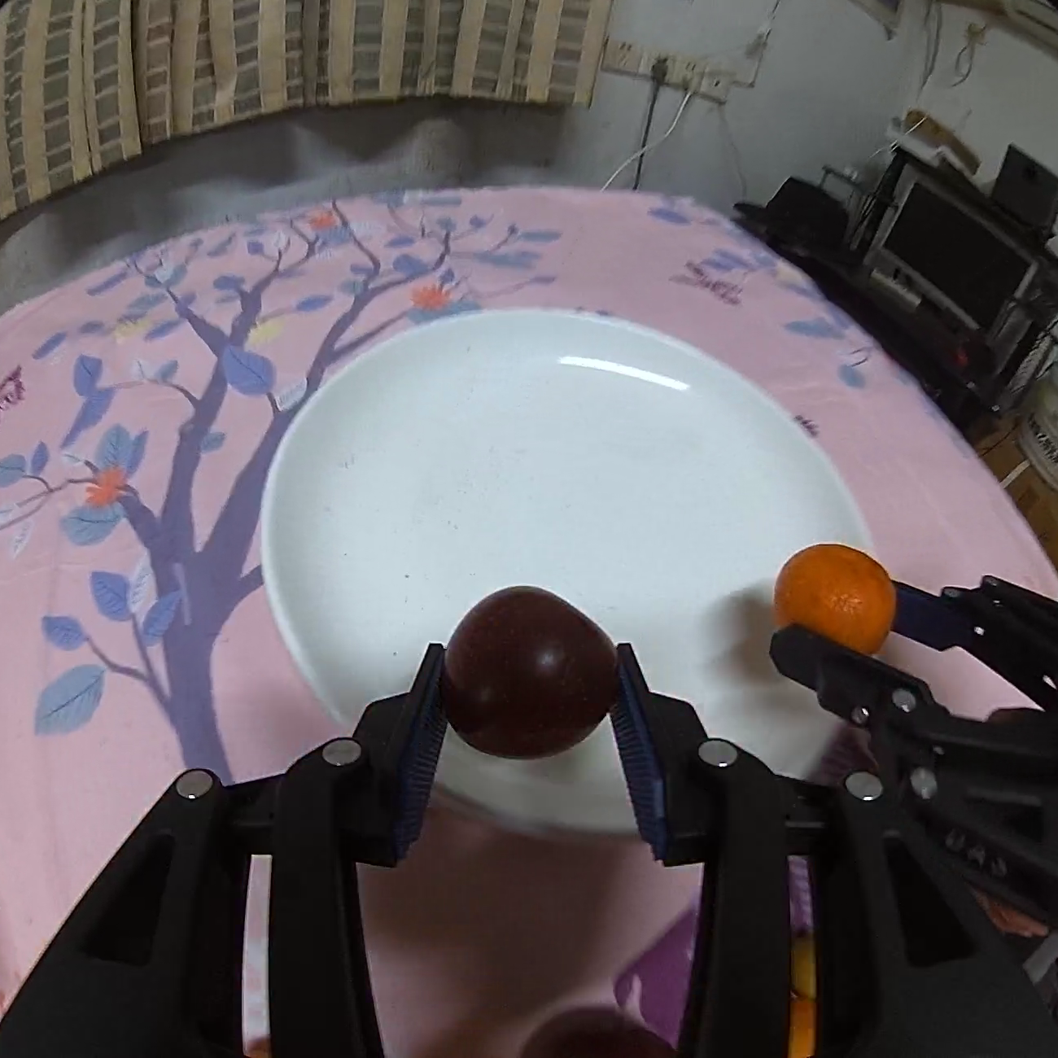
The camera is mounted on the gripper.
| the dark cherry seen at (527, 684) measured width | 3.7cm |
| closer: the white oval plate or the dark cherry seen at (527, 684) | the dark cherry |
